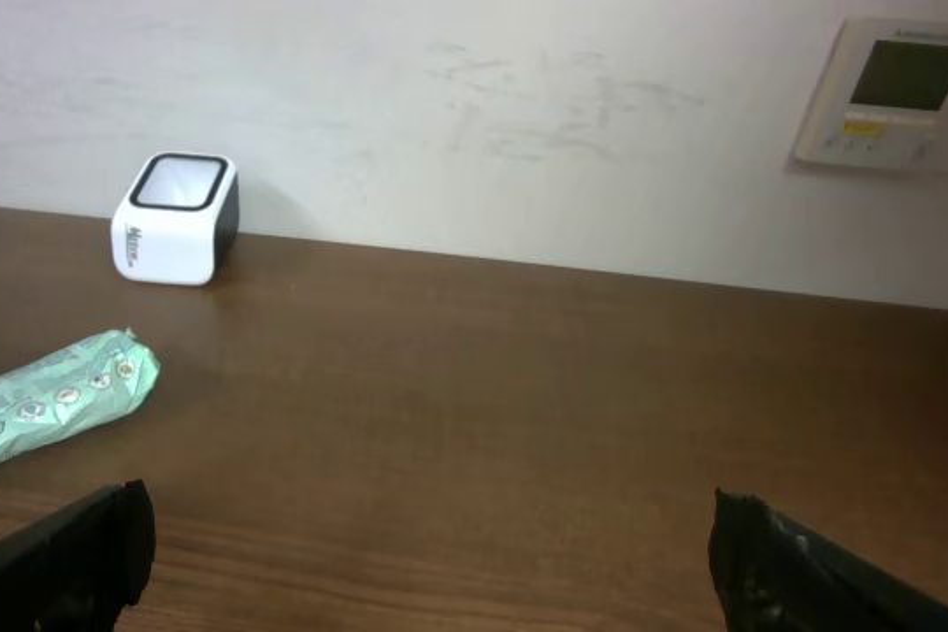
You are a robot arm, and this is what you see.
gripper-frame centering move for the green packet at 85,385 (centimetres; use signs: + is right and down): -20, 11
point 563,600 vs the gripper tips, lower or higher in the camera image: lower
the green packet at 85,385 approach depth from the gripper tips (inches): 8
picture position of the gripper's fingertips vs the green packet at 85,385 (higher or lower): lower
